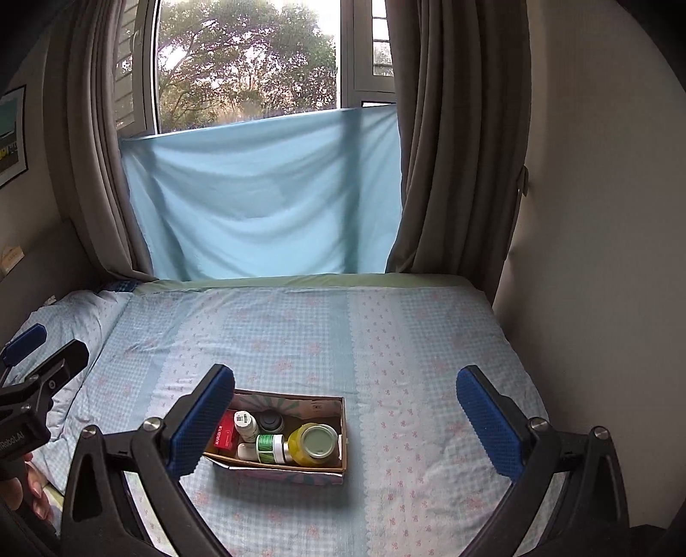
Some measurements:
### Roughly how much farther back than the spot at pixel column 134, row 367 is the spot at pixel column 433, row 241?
0.29 m

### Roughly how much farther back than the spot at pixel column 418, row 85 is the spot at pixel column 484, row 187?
0.22 m

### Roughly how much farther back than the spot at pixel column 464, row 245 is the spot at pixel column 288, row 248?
0.18 m

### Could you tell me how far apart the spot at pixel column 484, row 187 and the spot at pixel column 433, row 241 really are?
0.30 m

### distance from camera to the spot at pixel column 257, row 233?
1.10 m

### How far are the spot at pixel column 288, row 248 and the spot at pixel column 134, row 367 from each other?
0.81 m

